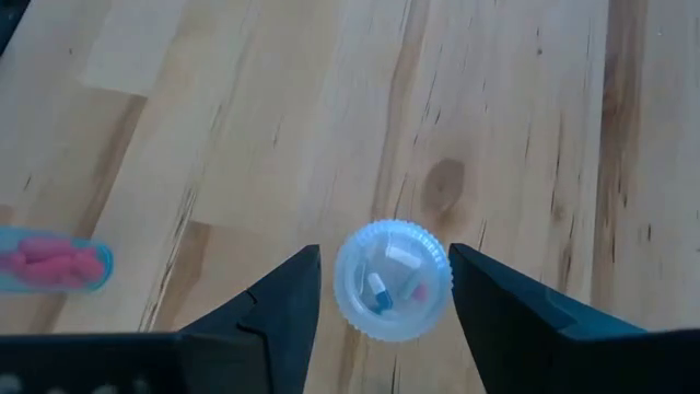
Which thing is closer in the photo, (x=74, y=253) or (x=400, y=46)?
(x=74, y=253)

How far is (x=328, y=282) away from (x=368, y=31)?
127 mm

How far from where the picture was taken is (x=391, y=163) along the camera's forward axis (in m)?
0.163

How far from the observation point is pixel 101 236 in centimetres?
16.3

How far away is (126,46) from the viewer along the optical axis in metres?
0.190

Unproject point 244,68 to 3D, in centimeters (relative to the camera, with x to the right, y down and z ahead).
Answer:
(-5.8, -6.6, 18.2)

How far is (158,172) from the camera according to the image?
17.0cm

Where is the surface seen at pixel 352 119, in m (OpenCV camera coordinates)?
(-0.002, -0.037, 0.170)

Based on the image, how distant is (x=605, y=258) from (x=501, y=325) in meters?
0.099

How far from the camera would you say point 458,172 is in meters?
0.159

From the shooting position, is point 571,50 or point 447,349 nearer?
point 447,349

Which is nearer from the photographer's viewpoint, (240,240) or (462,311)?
(462,311)

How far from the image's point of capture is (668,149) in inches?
6.11

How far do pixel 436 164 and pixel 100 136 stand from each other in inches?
6.59

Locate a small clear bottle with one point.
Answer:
[393, 289]

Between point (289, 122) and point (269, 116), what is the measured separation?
0.011 m

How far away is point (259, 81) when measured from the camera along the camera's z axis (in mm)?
179

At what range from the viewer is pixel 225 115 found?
175mm
